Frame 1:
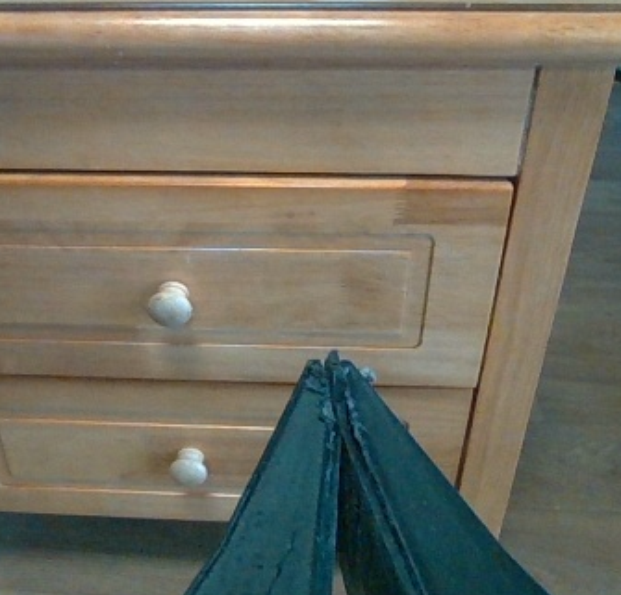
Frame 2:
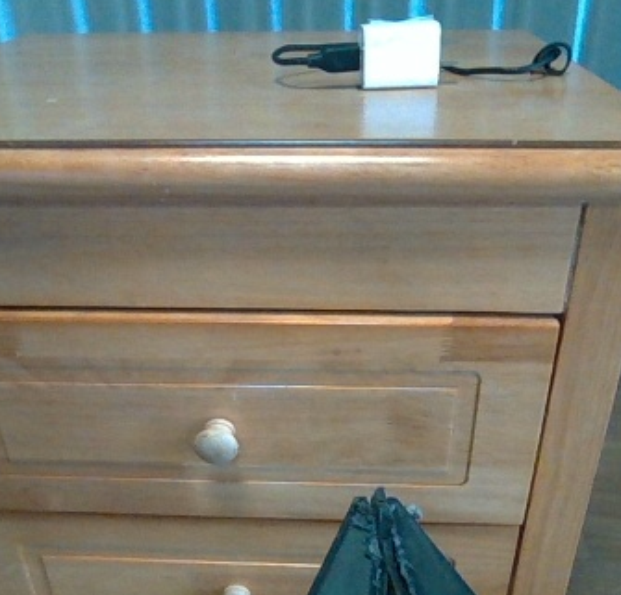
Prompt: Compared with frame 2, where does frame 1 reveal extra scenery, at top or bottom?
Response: bottom

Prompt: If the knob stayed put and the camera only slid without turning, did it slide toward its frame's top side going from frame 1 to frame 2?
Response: yes

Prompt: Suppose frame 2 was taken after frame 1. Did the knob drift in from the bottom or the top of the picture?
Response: the top

